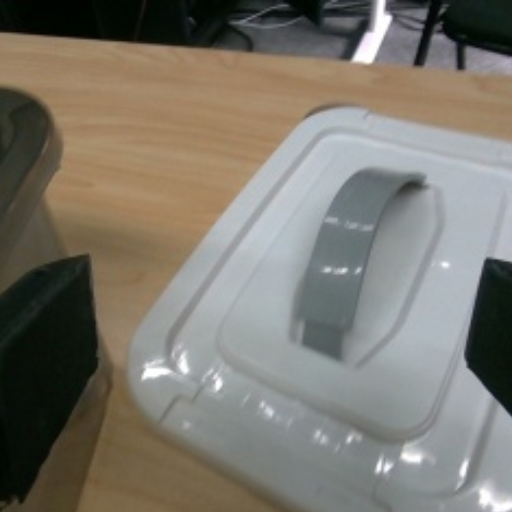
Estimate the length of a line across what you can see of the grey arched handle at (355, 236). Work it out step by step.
True span: about 9.3 cm
Endpoints: (305, 345), (386, 171)
Apparent span = sqrt((386 - 305)^2 + (345 - 171)^2) = 192 px
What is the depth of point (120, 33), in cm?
143.1
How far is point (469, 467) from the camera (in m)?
0.172
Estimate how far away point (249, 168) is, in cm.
30.9
